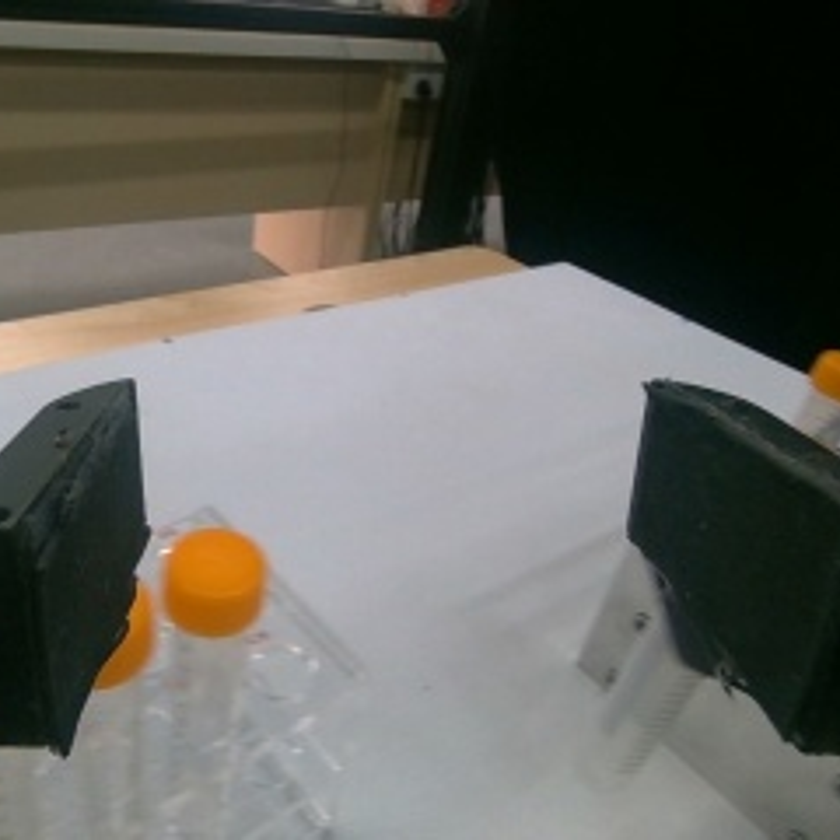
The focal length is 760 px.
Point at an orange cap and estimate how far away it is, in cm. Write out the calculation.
Location: (215, 558)
Edge pixels: (215, 530), (215, 635)
Apparent span = 635 - 530 = 105 px
Real span ≈ 2.1 cm
Depth = focal length × real span / apparent span = 760 × 2.1 / 105 = 15.2 cm
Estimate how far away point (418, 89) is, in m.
1.810
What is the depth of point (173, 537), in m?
0.230
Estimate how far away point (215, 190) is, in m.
1.690
